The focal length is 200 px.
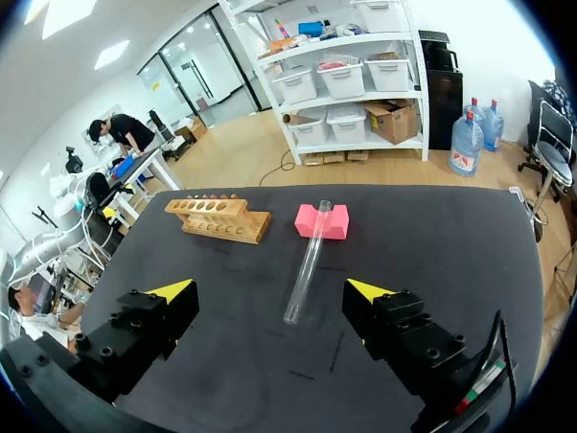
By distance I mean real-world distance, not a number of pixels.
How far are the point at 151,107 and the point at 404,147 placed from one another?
5.530 m

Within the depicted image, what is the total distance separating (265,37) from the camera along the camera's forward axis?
123.3 cm

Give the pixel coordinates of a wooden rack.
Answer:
(219, 216)

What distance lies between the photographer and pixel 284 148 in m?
2.158

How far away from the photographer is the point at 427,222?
0.279 meters

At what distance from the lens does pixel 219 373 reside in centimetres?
22.5

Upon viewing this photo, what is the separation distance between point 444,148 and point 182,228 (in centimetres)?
192.8

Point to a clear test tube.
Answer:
[308, 260]

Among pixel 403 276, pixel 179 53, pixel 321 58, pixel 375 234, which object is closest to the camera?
pixel 403 276

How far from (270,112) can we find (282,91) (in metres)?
2.144

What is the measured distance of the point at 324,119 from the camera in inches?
58.44

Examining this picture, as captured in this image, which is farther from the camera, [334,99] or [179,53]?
[179,53]

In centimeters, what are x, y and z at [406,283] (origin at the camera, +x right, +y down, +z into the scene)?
(16.5, 9.3, 23.6)

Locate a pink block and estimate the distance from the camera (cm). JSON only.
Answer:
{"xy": [337, 223], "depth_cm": 29.7}

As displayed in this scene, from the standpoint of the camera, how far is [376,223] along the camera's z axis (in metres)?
0.317

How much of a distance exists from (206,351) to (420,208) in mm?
431

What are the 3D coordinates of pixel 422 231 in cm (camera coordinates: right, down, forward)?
(21.6, 2.5, 27.5)

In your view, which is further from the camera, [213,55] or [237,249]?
[213,55]

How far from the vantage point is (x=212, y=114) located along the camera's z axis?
4.062 m

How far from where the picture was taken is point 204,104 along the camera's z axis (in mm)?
3923
